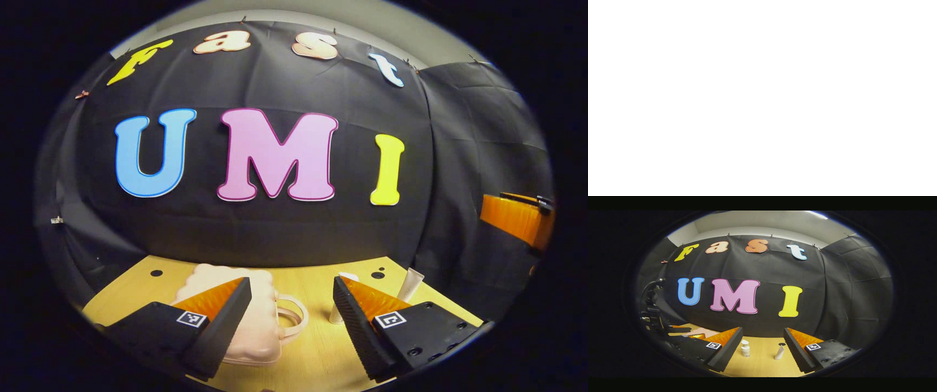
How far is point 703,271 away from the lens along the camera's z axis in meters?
0.61

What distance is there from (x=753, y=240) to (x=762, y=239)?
0.282 feet

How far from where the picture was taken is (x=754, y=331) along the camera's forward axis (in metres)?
0.66

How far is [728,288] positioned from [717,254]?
381mm

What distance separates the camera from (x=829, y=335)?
0.55 m

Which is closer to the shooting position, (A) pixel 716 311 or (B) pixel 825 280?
(A) pixel 716 311

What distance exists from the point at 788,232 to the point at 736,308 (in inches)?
65.65

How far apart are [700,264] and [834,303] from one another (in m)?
1.29

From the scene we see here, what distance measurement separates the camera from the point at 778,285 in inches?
25.32

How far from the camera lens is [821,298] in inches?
27.32

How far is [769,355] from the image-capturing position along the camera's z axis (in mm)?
458

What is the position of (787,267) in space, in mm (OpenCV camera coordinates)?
(204, -270, 654)

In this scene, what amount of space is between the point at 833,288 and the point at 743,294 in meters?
0.82

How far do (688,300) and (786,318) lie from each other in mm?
856

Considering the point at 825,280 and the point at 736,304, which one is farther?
the point at 825,280

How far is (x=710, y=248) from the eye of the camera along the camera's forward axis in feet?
2.00

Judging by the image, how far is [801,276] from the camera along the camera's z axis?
667 millimetres

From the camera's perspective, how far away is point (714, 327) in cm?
63.0

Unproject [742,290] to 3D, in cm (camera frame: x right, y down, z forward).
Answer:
(-14.8, -5.0, 60.8)

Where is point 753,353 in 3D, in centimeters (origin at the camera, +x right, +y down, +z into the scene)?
(-6.7, 44.8, 47.0)
